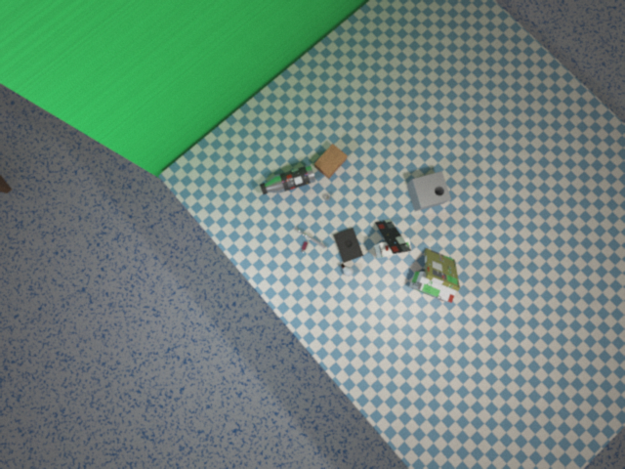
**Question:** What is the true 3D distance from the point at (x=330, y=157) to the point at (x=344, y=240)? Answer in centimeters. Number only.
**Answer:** 22.5

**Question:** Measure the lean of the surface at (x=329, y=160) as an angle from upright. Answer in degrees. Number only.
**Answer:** 90

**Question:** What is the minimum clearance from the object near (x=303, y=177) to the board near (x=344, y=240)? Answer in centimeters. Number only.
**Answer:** 14.9

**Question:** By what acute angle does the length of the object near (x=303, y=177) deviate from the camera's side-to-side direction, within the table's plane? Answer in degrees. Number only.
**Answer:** 18

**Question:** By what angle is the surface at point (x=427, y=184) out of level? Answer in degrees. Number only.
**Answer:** 0

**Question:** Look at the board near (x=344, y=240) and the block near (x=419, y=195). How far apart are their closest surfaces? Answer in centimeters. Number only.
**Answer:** 17.4

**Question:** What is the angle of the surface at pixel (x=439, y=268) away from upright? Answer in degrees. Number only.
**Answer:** 41

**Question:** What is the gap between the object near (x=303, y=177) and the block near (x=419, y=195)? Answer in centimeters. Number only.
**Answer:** 24.9

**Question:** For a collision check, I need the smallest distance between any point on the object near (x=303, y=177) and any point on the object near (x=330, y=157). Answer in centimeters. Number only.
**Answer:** 1.2

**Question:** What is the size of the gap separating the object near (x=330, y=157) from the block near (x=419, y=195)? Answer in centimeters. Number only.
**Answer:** 17.8

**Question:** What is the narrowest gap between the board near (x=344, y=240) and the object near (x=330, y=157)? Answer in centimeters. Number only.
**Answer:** 14.8

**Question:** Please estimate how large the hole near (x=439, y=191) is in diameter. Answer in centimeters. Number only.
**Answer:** 2.6

